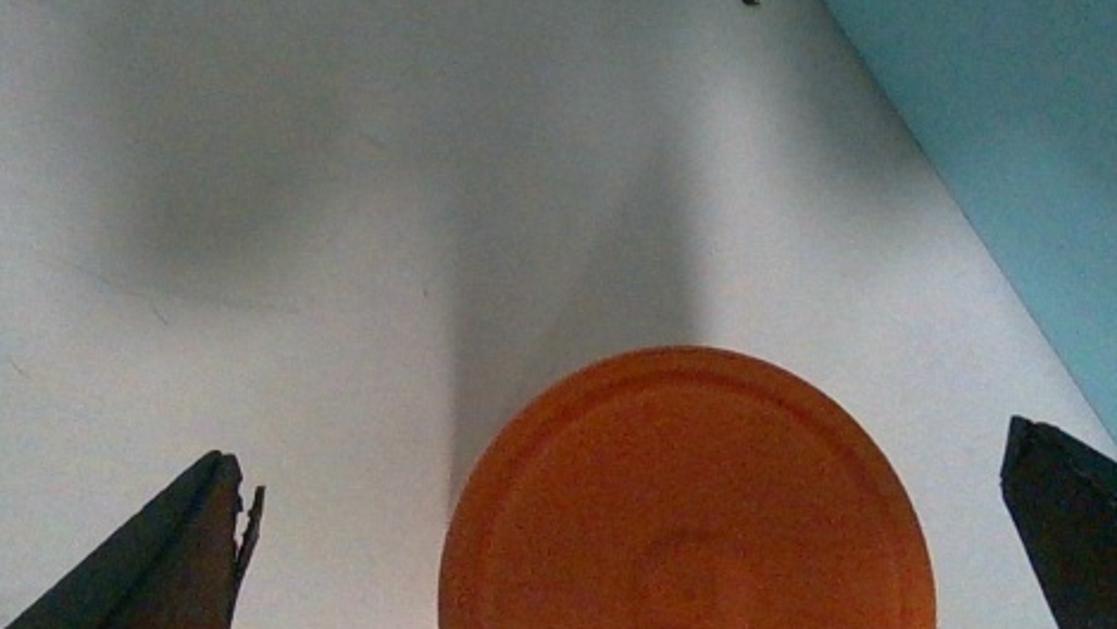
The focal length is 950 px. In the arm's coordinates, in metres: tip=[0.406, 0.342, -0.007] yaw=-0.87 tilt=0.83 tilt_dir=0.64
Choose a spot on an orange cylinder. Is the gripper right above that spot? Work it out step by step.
Orange cylinder: pixel (687, 575)
Going straight down, the gripper lands at: (582, 460)
Error right in the picture ≈ 0.007 m
Error up in the picture ≈ -0.010 m
Picture right, in the arm's axes = (cos(yaw), sin(yaw)) = (cos(-0.87), sin(-0.87)) = (0.645, -0.764)
Picture up, in the arm's axes = (-sin(yaw), cos(yaw)) = (0.764, 0.645)
Move = error right * picture right + error up * picture up = 0.007 * (0.645, -0.764) + (-0.010) * (0.764, 0.645) = (-0.003, -0.012) m
New position = tip + move = (0.406, 0.342) + (-0.003, -0.012) = (0.403, 0.330) m
Length of the move = sqrt((-0.003)^2 + (-0.012)^2) = 0.012 m
Lined up (within 0.02 m)? 0.012 < 0.02, so yes
